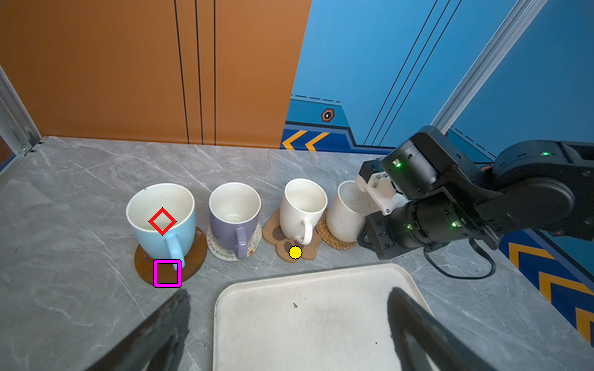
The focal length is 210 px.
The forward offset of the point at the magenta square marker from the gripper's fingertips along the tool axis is 17.8 centimeters.
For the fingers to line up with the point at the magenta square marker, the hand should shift 19.2 centimeters left.
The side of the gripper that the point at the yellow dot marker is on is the right.
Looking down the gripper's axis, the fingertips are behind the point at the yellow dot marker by 25.1 centimeters.
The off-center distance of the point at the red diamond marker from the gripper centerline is 20.8 centimeters left.
